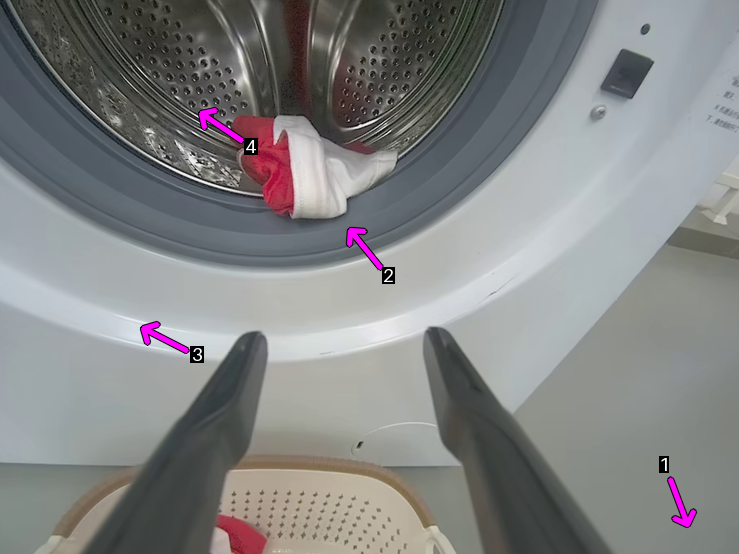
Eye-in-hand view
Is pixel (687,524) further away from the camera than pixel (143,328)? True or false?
true
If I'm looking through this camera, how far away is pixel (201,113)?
about 0.547m
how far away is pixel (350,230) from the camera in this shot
about 0.263m
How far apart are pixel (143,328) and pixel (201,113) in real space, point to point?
about 0.381m
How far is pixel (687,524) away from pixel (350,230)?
about 0.679m
